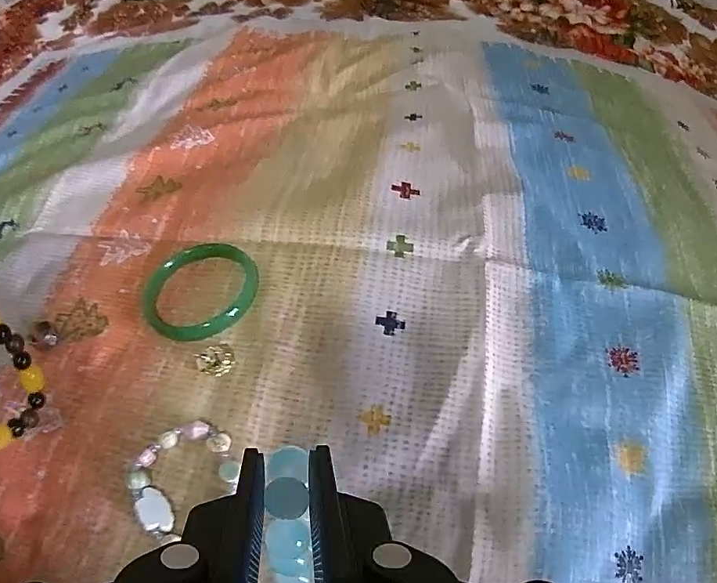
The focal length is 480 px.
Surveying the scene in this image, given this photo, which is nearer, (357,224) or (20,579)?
(20,579)

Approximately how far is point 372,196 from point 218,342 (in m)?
0.151

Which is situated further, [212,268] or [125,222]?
[125,222]

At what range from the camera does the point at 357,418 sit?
231 millimetres

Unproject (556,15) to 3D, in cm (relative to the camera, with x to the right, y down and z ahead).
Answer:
(32.2, -43.9, 62.4)

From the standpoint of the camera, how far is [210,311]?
0.275 meters

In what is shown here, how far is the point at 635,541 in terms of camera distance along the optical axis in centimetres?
18.7

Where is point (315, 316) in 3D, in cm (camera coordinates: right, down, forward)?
(-2.4, 1.4, 27.1)

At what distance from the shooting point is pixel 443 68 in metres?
0.486

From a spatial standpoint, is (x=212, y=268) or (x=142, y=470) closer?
(x=142, y=470)

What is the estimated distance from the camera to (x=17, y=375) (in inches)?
9.41

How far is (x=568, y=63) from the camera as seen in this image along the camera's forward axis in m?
0.532

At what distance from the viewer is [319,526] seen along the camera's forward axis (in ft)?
0.277

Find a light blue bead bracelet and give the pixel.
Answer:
[286, 504]

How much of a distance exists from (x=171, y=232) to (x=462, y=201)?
0.205 m

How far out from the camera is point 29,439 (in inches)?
8.43

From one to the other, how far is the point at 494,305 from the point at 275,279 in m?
0.131

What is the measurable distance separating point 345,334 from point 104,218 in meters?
0.220
